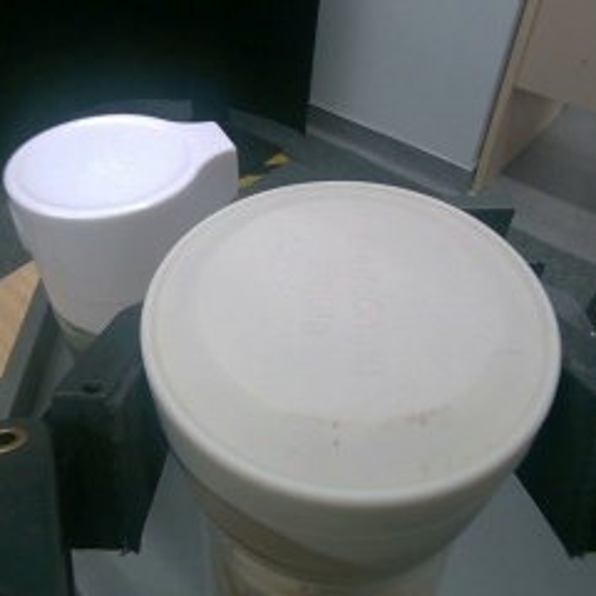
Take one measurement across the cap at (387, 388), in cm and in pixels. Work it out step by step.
True size: about 5.1 cm
Endpoints: (152, 388), (555, 388)
Apparent size = 555 - 152 = 403 px
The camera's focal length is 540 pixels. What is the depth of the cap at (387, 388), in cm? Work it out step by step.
Depth = focal length * true size / apparent size = 540 * 5.1 / 403 = 6.8 cm
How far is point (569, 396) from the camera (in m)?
0.078
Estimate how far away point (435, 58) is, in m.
1.524
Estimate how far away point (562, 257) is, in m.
1.497
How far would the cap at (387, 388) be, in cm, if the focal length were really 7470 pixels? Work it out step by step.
Depth = focal length * true size / apparent size = 7470 * 5.1 / 403 = 94.5 cm
